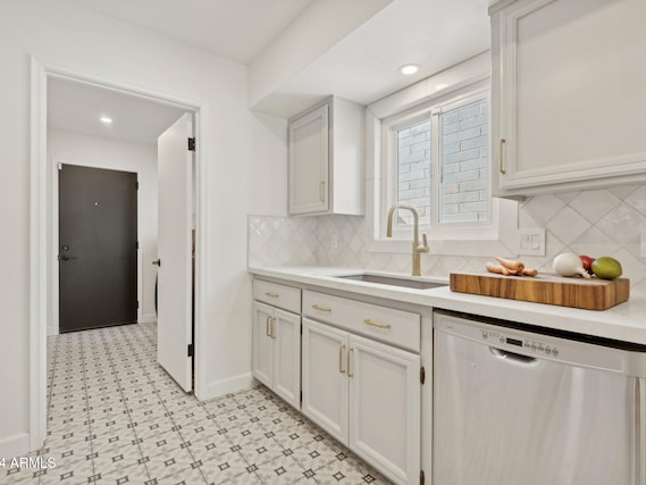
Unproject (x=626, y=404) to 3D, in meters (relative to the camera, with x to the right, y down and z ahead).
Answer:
(0.76, 0.41, 0.83)

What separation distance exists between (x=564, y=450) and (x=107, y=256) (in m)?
4.87

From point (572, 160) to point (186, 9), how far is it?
85.1 inches

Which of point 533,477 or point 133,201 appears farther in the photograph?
point 133,201

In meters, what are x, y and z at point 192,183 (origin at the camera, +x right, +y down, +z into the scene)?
(-0.92, -0.42, 2.51)

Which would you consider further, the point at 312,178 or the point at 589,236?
the point at 312,178

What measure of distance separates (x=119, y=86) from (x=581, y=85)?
237cm

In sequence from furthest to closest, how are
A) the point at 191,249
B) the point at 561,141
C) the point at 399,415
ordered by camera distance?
the point at 191,249 → the point at 399,415 → the point at 561,141

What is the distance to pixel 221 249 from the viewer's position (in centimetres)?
253

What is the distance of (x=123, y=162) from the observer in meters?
4.53

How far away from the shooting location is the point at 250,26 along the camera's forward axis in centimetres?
219

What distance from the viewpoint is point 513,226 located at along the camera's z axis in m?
1.66

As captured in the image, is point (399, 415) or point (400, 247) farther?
point (400, 247)

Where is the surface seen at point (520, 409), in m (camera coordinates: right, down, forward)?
(0.60, 0.51, 1.03)

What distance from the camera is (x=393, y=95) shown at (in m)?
2.32

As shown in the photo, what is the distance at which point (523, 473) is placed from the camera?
1.03 metres

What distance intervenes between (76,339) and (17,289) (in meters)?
2.50

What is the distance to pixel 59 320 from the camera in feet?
13.6

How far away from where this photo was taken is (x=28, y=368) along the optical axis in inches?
73.9

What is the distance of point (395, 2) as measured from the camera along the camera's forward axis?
1.43 m

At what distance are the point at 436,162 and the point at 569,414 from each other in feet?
5.08

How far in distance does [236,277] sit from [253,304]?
0.24m

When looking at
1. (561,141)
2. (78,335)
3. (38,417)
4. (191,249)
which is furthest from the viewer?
(78,335)
